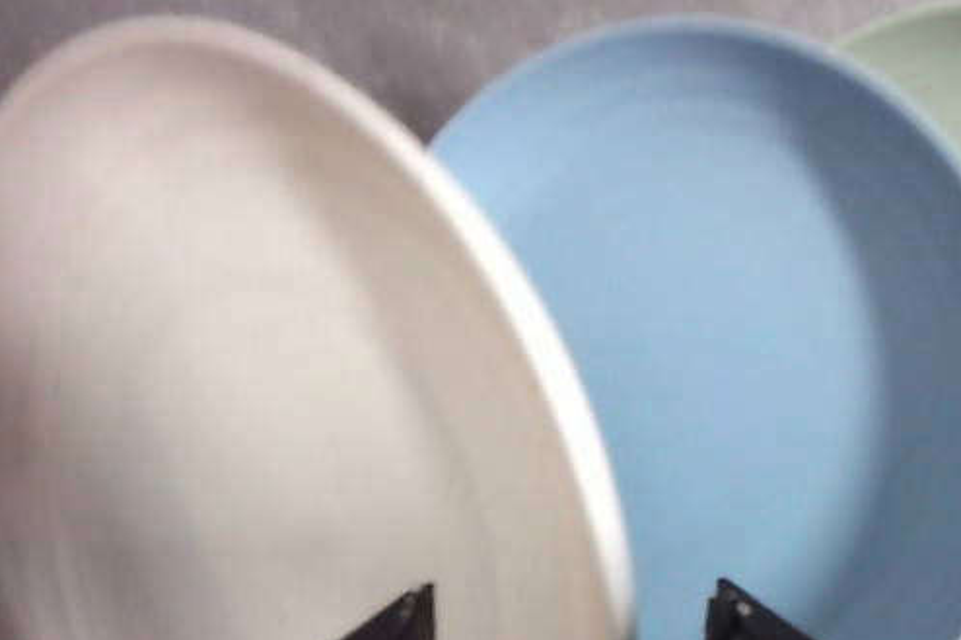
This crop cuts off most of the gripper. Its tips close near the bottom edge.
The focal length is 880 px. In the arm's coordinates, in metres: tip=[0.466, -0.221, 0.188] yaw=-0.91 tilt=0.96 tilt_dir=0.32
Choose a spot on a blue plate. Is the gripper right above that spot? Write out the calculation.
Blue plate: pixel (792, 355)
Spot straight below the gripper: (546, 629)
Gap right in the image ≈ 0.088 m
Gap up in the image ≈ 0.099 m
Image right, in the arm's axes = (cos(yaw), sin(yaw)) = (cos(-0.91), sin(-0.91)) = (0.614, -0.790)
Image up, in the arm's axes = (-sin(yaw), cos(yaw)) = (0.790, 0.614)
Move = gap right × image right + gap up × image up = 0.088 × (0.614, -0.790) + 0.099 × (0.790, 0.614) = (0.132, -0.009) m
Target = tip + move = (0.466, -0.221) + (0.132, -0.009) = (0.598, -0.230) m
Length of the move = √(0.132² + (-0.009)²) = 0.132 m
Lined up (within 0.02 m)? 0.132 ≥ 0.02, so no
